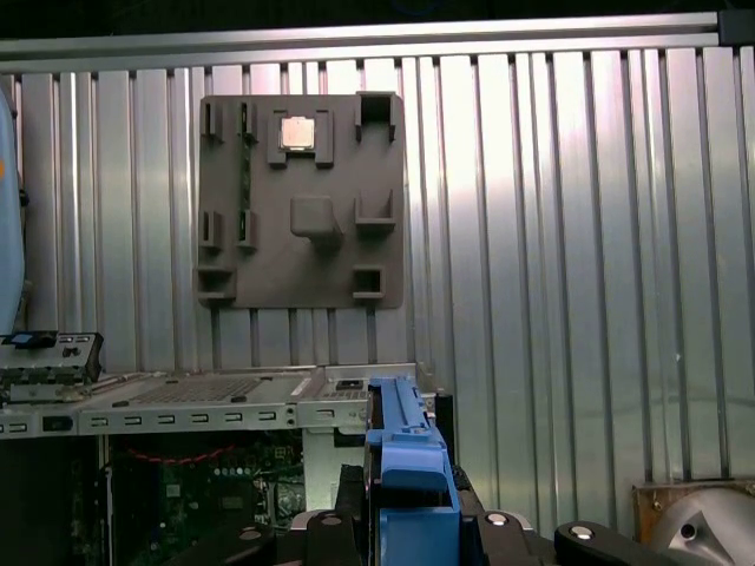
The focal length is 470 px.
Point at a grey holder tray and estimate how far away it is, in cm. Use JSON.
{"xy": [300, 226], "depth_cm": 33.2}
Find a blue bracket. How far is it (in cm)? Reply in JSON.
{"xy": [418, 535], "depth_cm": 11.8}
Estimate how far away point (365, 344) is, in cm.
47.4
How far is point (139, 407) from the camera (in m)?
0.305
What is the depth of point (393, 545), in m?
0.118
